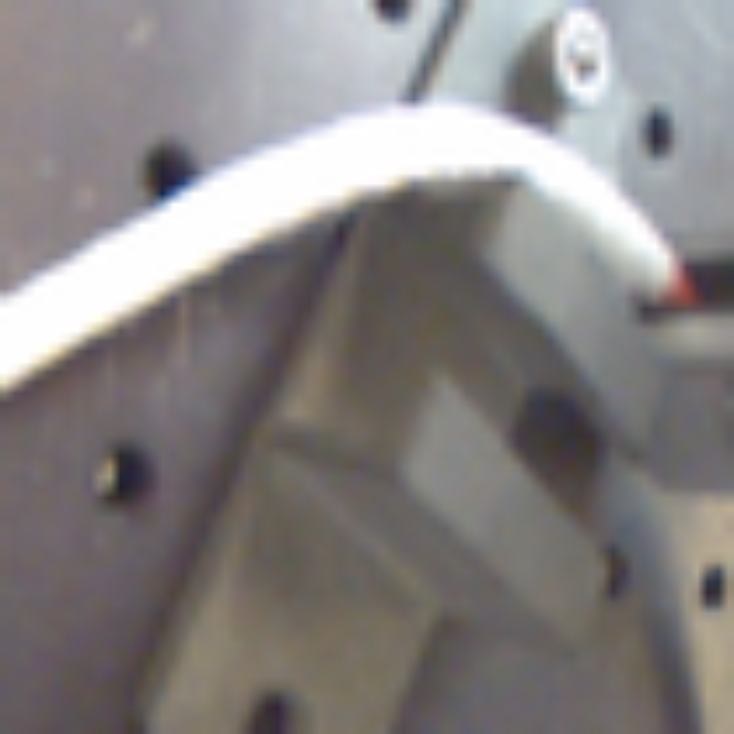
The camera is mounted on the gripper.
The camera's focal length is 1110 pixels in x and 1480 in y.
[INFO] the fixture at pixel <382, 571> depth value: 12.7cm
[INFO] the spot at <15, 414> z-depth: 10.6cm
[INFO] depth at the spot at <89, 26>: 10.8cm
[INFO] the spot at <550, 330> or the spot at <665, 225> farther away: the spot at <665, 225>
